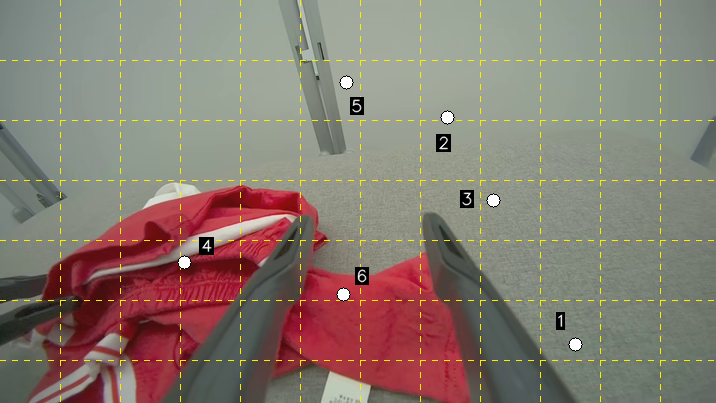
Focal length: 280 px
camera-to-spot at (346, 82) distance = 65.2 cm.
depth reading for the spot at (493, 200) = 28.4 cm.
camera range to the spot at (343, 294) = 17.7 cm.
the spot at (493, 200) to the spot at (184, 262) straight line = 27.8 cm.
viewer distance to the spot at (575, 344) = 16.7 cm.
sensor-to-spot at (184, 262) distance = 18.0 cm.
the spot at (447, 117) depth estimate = 67.7 cm.
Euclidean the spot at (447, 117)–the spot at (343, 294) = 61.0 cm.
